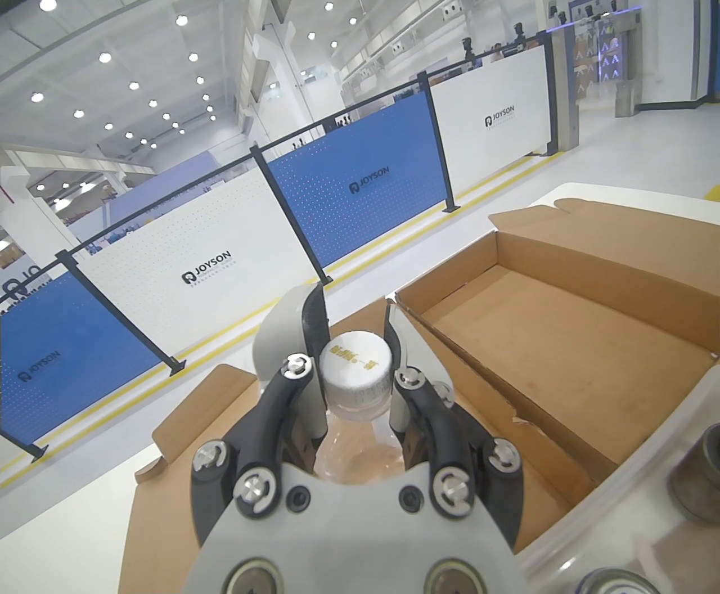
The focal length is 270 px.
Given the spot at x=279, y=97 and the white cap at pixel x=355, y=365, return the one closer to the camera.
Answer: the white cap at pixel x=355, y=365
ok so the spot at x=183, y=358 and the spot at x=141, y=37, which one is further away from the camera in this shot
Answer: the spot at x=141, y=37
Distance of the spot at x=257, y=249 from the lens, in m? No need to be exact.
Answer: about 2.17 m
Roughly how far is the white cap at pixel x=355, y=365 from the spot at x=257, y=249 in the actual scene, in m? No need to be exact.
Answer: about 2.26 m
The spot at x=425, y=433 vs the spot at x=549, y=545, which is nearer the lens?
Answer: the spot at x=425, y=433
